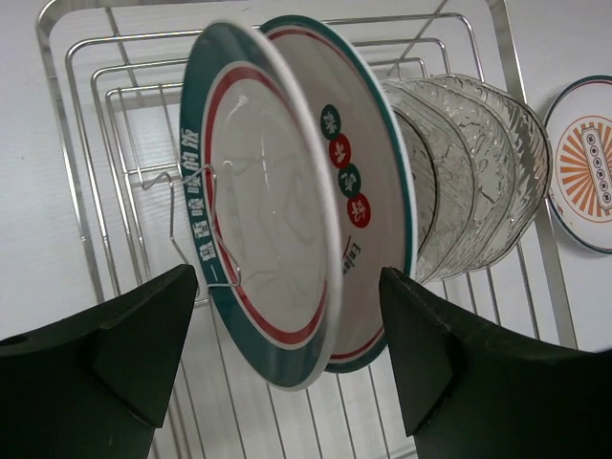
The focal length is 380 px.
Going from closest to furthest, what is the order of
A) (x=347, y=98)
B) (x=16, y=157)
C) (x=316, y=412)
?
1. (x=347, y=98)
2. (x=16, y=157)
3. (x=316, y=412)

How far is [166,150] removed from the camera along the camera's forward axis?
31.0 cm

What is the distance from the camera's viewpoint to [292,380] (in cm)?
19.6

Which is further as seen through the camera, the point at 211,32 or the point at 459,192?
the point at 459,192

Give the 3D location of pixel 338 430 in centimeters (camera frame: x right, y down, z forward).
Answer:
(3.7, 18.1, 34.1)

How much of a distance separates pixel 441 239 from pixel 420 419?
15.7cm

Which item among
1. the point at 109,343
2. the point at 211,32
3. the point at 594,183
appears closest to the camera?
the point at 109,343

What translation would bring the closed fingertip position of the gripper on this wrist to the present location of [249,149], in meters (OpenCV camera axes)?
(-0.023, -0.064, 0.064)

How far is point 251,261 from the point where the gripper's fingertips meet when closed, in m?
0.096

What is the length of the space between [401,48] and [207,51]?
0.242 metres

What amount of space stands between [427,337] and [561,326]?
259 mm

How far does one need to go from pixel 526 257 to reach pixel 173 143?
379 millimetres

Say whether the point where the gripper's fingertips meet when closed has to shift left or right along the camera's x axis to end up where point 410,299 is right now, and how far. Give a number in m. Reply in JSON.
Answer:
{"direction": "right", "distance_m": 0.037}

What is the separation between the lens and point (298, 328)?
19.7 cm

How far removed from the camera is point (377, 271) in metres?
0.175

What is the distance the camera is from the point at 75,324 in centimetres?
8.7

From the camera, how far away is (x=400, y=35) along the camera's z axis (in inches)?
14.76

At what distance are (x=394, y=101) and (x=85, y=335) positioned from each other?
219mm

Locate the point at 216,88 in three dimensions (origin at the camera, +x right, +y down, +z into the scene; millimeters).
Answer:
(-48, -85, 220)

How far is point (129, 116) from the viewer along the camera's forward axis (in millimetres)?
303

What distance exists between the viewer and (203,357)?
0.313 metres

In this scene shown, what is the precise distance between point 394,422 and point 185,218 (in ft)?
0.890

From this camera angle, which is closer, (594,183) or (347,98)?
(347,98)

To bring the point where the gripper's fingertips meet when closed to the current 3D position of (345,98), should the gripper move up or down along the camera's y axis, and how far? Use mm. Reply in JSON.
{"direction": "up", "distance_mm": 78}

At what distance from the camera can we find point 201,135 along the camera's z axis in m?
0.255

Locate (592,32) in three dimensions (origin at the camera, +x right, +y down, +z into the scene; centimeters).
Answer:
(34.8, -23.9, 44.2)

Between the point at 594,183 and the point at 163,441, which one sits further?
the point at 594,183
